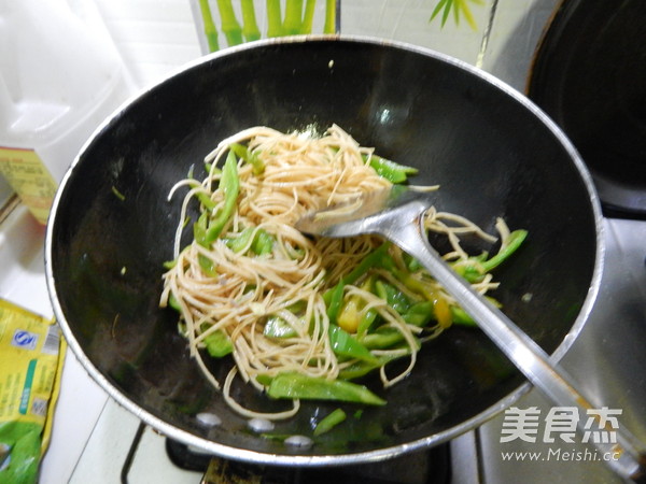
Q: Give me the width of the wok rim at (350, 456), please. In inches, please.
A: around 10.9 inches
